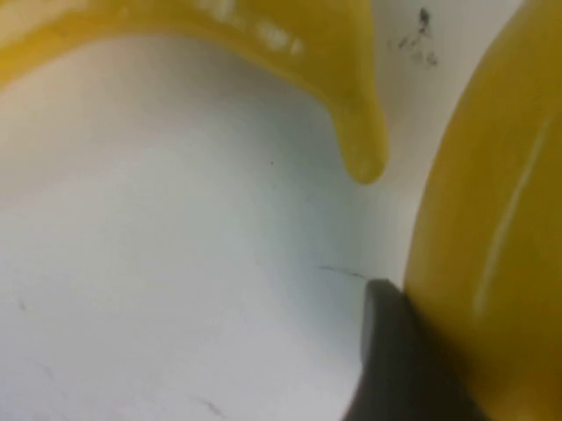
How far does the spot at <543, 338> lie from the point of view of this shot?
About 87 mm.
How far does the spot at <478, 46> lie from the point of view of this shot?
About 180 mm.
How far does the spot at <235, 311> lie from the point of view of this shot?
About 200 mm.
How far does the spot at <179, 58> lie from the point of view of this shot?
About 186 mm.
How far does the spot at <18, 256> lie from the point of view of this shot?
About 202 mm.
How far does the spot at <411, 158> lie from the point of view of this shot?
About 186 mm.
